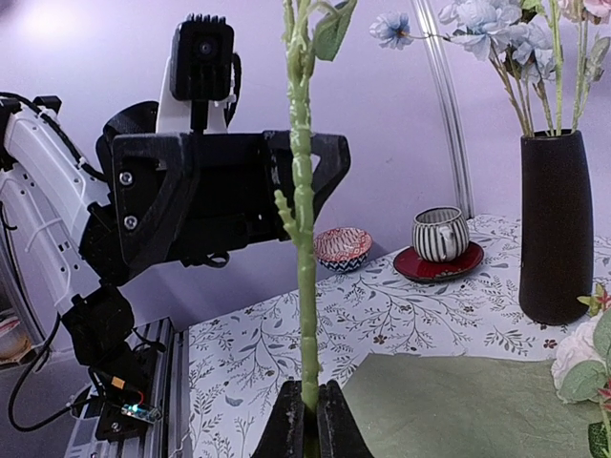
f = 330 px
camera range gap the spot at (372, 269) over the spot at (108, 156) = 35.0 cm
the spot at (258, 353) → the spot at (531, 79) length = 48.3 cm
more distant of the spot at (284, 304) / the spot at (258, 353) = the spot at (284, 304)
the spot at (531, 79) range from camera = 27.9 cm
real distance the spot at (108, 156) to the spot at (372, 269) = 47.5 cm
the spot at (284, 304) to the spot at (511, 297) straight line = 35.8 cm
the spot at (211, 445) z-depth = 26.4 cm
